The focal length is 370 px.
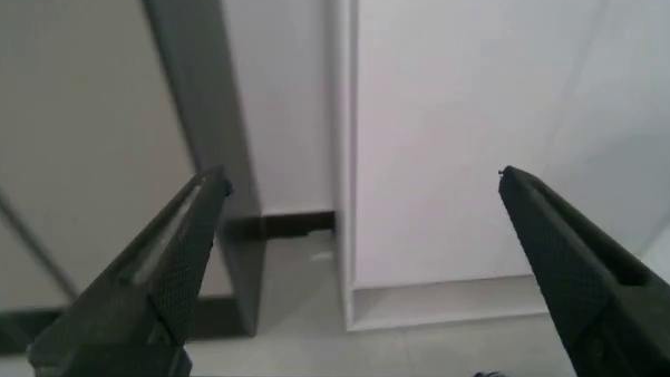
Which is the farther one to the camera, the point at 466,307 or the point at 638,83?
the point at 466,307

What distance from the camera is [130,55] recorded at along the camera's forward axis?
0.314 metres

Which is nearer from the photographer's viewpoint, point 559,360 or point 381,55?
point 381,55

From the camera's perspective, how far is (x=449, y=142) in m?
0.388

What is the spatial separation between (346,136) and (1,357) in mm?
685

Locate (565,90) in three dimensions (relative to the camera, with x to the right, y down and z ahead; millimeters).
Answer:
(234, -99, 364)

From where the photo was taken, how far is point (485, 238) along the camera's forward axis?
1.617ft

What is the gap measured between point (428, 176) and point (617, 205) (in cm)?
28.7

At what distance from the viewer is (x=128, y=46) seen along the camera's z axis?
0.309m

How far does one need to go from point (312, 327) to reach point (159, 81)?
473mm

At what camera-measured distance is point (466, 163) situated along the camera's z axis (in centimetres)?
40.8

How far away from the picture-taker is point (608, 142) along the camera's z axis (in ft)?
1.360

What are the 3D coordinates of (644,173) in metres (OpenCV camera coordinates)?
(0.395, -0.019, 0.454)

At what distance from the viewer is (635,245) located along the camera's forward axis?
0.525 metres

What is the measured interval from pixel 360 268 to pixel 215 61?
335 mm

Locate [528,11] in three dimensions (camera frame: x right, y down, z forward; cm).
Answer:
(16.9, -15.4, 31.4)

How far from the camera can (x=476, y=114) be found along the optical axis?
1.211ft

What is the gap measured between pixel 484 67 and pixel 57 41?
0.375 metres

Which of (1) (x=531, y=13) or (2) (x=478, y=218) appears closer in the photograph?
(1) (x=531, y=13)

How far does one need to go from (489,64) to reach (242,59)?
37.4cm

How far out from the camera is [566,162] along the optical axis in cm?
42.7
